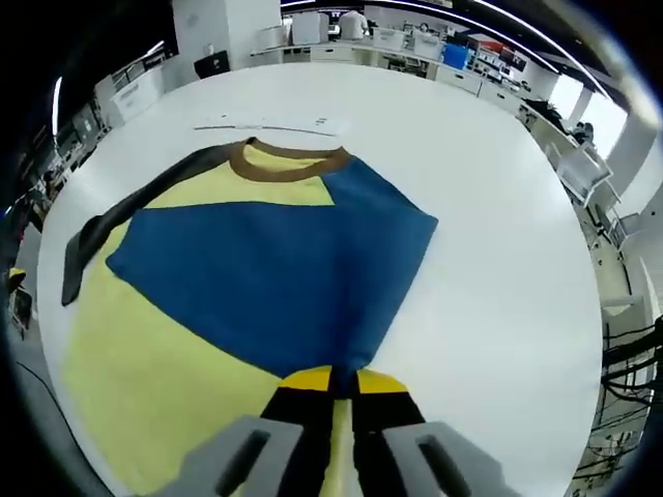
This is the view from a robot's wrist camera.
Looking at this photo, what's the depth of point 204,110, in centimeters? Digits only. -> 33.0
For this image, determine the depth of the blue sleeve at 280,280. (Unit: centimeters) Digits only. -> 14.1
Compared with point 495,123, is point 264,389 closer to the camera? -> yes
Depth of point 357,206 from the viewer, in centimeters? Digits only. -> 16.8
Depth of point 262,224 from the viewer, in centimeters? Digits only. -> 16.0
how far away is point 269,370 from the camera in this shot
(Unit: centimeters) Digits only. -> 11.5
From the camera's point of view, is point 343,225 more than 7 centimetres away? -> yes
